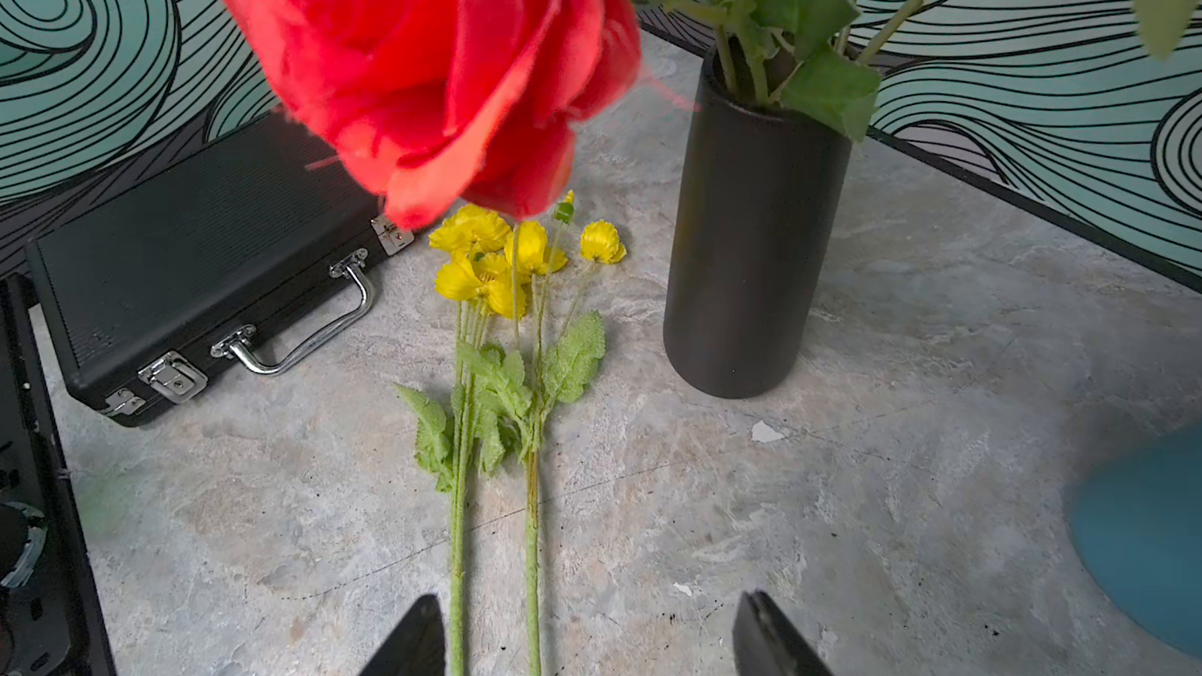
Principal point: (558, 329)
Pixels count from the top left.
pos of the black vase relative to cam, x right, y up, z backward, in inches (3.3, 2.7, -9.4)
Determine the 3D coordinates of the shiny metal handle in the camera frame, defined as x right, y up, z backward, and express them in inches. (-10.8, -0.6, -16.3)
